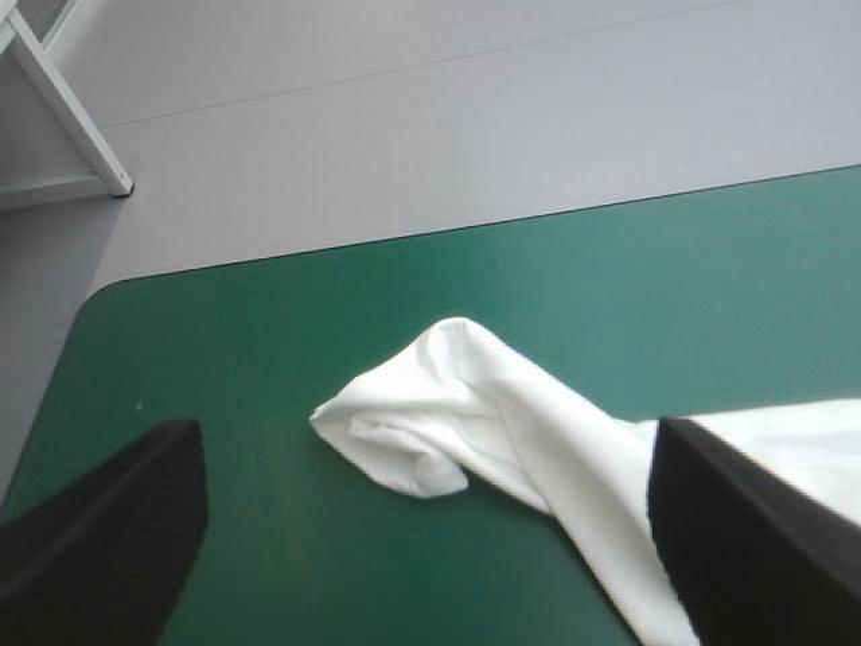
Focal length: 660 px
How far in front of the end effector tip, along its axis, is the cloth at [455, 403]? In m, please. Tell me briefly.
The approach depth from the fingertips to the cloth at [455, 403] is about 0.221 metres.
Is it a move to the right to line the TCP up with the cloth at [455, 403]? (Y/N)
Y
